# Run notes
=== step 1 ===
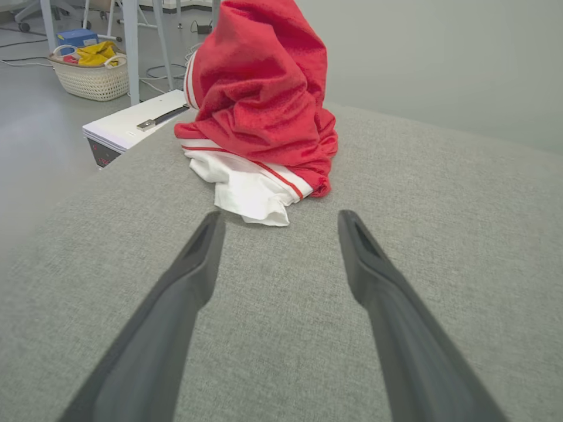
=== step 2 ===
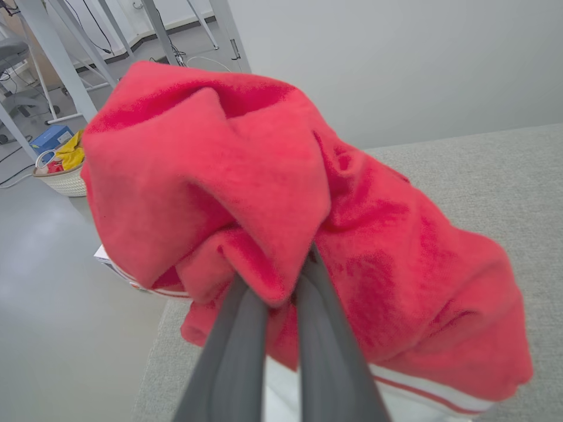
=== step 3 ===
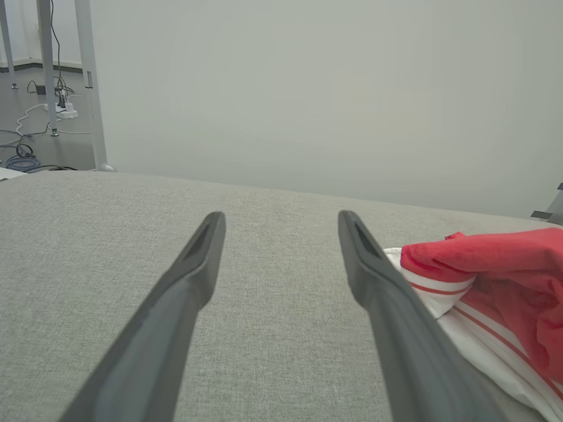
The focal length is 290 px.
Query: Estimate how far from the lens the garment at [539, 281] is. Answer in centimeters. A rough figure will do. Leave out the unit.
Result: 20
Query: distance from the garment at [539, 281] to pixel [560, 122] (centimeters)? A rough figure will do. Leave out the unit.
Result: 71
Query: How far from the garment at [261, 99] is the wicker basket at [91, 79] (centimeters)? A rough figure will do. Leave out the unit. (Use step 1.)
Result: 119
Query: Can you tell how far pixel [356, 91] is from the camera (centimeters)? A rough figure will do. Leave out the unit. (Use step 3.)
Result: 60
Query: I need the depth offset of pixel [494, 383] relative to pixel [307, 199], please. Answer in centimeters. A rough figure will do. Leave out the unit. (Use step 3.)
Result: -21
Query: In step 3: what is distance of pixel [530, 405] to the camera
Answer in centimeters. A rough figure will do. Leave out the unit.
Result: 22
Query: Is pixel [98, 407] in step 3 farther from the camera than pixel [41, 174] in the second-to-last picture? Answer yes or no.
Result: No.
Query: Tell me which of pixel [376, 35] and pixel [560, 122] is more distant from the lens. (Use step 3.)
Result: pixel [560, 122]
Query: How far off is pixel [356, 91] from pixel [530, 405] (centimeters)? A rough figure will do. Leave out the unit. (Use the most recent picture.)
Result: 56
